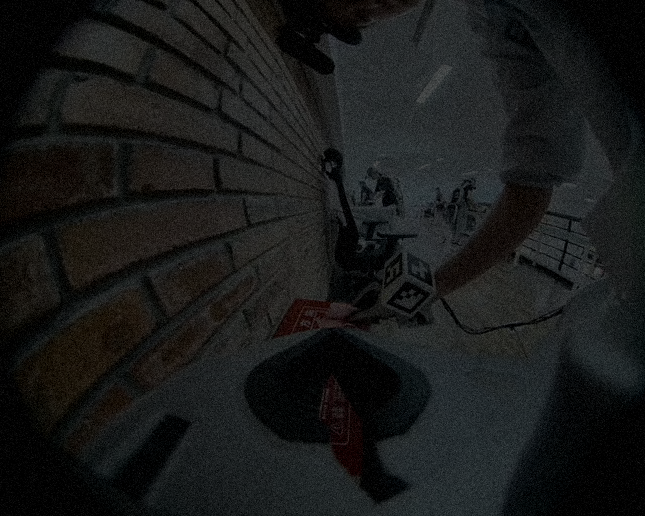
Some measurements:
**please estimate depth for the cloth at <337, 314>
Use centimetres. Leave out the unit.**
33.0

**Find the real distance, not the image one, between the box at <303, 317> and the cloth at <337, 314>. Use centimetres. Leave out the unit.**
8.8

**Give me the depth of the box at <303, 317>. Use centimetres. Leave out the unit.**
35.5

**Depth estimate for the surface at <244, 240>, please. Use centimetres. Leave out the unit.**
24.2

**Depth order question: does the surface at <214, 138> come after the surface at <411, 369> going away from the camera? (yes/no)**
yes

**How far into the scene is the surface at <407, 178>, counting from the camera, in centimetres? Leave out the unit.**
426.3

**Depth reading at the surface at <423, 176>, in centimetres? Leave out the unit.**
411.5

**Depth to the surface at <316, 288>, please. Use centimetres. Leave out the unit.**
81.5

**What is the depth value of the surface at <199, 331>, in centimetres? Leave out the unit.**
14.3

